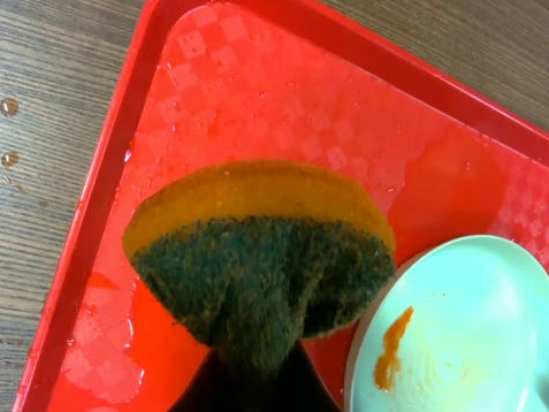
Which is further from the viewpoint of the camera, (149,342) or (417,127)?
(417,127)

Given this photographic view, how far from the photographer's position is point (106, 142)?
16.2 centimetres

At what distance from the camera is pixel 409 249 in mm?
246

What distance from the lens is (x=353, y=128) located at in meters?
0.23

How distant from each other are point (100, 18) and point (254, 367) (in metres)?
0.18

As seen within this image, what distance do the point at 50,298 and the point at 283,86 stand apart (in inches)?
6.13

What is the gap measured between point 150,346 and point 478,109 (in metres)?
0.25

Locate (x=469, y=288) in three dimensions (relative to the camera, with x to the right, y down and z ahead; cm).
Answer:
(13.6, 5.8, 26.5)

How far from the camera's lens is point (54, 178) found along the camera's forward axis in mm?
168

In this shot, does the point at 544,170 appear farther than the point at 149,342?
Yes

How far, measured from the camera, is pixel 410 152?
0.798 ft

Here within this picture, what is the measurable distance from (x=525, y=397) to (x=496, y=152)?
18.9 centimetres

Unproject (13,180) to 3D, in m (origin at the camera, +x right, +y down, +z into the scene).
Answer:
(-0.118, -0.012, 0.162)

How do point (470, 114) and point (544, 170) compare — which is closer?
point (470, 114)

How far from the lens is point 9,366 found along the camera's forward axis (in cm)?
16.4

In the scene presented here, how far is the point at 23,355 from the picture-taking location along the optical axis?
0.17 meters

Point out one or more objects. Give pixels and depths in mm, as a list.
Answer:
- sponge [261, 266]: 69 mm

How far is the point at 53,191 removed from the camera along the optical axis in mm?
169
